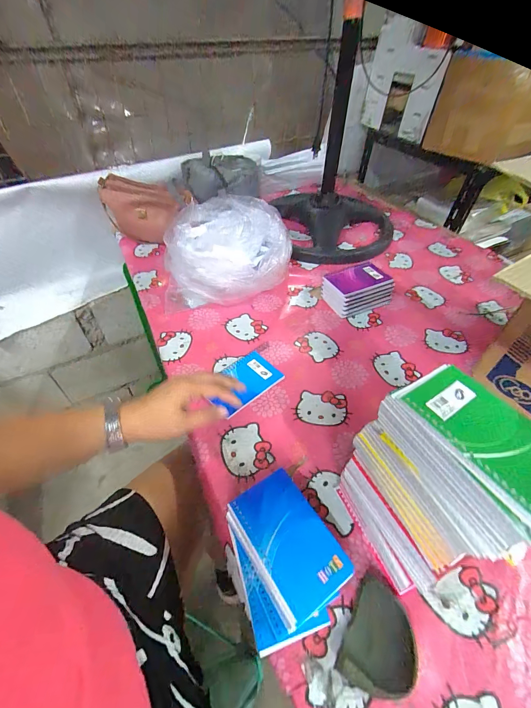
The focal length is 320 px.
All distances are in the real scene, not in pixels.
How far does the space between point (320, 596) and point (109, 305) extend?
104.1 centimetres

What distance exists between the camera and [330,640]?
1.102 ft

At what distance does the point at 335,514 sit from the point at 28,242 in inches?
39.29

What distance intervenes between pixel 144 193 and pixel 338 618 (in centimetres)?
88.2

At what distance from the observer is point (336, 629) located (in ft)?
1.121

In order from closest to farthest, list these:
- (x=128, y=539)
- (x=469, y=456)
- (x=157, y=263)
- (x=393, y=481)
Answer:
(x=469, y=456), (x=393, y=481), (x=128, y=539), (x=157, y=263)

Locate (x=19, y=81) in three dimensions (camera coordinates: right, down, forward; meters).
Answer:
(-0.520, -0.576, 0.668)

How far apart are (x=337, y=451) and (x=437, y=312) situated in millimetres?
423

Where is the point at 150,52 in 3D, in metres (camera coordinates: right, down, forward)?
(-0.272, -0.711, 0.745)

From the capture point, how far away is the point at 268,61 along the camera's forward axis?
0.790 metres

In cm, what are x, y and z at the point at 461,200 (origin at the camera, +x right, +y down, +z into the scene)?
(57.7, -45.1, 92.9)

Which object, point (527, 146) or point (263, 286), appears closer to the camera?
point (263, 286)

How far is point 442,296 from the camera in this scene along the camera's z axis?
73.9 cm

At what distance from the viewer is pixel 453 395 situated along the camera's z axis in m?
0.275

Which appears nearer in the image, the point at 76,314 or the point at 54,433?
the point at 54,433

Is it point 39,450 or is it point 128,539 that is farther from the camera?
point 128,539

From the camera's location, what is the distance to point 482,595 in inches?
14.17

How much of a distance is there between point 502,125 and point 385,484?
0.989m

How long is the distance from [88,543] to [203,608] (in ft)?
2.080

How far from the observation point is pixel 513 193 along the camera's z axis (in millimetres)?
1240

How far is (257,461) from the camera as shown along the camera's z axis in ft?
1.533

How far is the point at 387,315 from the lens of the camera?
68.5 centimetres

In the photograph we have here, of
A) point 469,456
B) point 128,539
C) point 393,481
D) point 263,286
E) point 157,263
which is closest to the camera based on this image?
point 469,456
